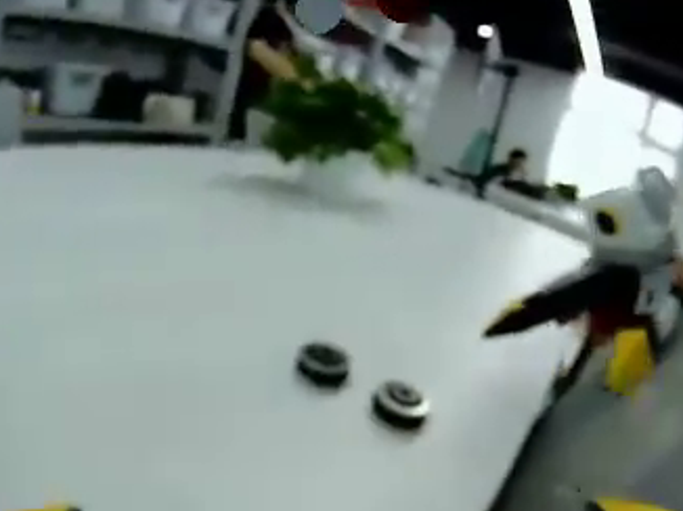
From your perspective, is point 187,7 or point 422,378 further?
point 187,7

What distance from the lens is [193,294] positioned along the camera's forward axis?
0.42 metres

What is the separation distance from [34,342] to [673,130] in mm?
5567

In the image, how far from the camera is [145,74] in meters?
2.63

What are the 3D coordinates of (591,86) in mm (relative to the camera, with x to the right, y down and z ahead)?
(2928, -2053, 4388)

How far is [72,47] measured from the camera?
2.15 meters

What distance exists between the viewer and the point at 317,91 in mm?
924

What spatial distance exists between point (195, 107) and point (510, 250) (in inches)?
101.27

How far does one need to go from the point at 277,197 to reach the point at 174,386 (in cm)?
65.9

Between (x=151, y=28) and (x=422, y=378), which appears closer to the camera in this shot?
(x=422, y=378)

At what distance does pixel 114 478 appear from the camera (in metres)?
0.19

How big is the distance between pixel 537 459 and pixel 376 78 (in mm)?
4096

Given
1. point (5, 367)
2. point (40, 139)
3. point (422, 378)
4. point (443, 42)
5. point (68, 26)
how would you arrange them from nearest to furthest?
point (5, 367), point (422, 378), point (68, 26), point (40, 139), point (443, 42)

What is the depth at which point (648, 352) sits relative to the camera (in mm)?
293

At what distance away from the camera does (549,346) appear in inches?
20.89

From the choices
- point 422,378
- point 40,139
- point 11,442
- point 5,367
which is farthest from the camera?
point 40,139

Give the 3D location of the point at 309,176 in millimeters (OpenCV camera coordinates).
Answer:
(-72, -177, 991)

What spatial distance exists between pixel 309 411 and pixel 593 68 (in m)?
5.42

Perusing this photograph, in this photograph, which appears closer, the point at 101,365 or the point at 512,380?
the point at 101,365

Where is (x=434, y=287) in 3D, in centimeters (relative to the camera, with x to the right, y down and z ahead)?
(13.4, 4.5, 62.8)

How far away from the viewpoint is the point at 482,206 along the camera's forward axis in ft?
5.97

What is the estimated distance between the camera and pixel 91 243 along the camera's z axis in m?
0.46

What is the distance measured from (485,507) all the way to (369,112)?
811 mm
